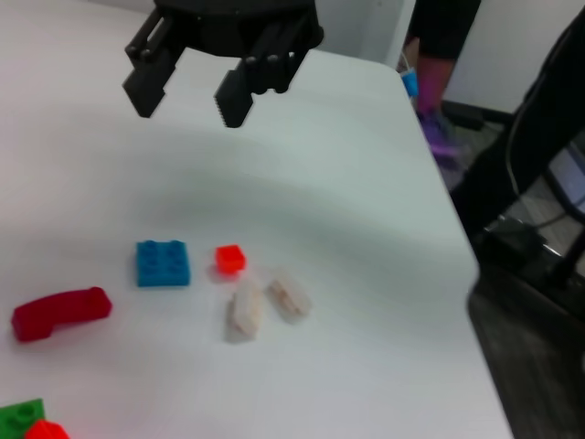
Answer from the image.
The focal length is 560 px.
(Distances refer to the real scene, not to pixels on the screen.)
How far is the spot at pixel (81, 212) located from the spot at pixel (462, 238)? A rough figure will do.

Around 292 millimetres.

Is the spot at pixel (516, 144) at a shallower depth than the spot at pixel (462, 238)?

No.

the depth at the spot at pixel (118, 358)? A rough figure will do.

The spot at pixel (118, 358) sits about 299 millimetres away.

